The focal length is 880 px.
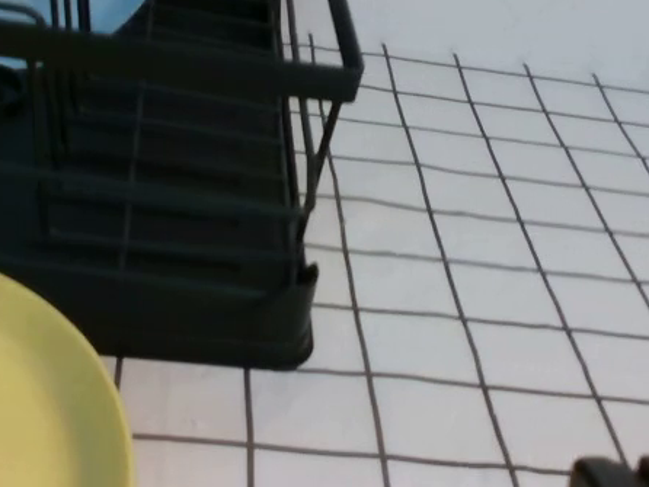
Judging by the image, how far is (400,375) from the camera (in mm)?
375

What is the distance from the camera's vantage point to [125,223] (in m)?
0.380

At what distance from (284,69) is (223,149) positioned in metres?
0.185

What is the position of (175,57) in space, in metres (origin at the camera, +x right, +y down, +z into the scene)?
(-0.043, -0.054, 0.254)

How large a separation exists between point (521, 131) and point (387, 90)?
0.281 feet

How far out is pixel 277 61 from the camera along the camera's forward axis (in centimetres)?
26.4

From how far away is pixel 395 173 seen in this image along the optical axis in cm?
48.9

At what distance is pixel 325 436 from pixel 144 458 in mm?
71

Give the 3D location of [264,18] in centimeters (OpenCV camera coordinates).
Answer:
(-3.6, -13.5, 53.2)

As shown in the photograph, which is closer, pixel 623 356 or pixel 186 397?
pixel 186 397

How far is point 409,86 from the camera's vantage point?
0.564m

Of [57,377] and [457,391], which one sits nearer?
[57,377]

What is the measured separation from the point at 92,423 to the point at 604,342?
255 mm

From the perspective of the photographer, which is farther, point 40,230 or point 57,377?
point 40,230

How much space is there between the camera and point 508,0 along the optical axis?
1.930 ft

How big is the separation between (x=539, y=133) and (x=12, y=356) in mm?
373

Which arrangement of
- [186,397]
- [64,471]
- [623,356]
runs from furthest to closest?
[623,356] > [186,397] > [64,471]

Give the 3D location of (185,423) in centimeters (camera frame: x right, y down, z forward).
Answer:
(-5.2, 6.8, 32.5)

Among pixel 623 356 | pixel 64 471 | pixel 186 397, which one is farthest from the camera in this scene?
pixel 623 356

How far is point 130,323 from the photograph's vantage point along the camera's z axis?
335 millimetres

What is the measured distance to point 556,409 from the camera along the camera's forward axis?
15.05 inches

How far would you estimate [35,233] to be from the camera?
1.185ft

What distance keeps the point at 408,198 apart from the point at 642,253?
129 mm
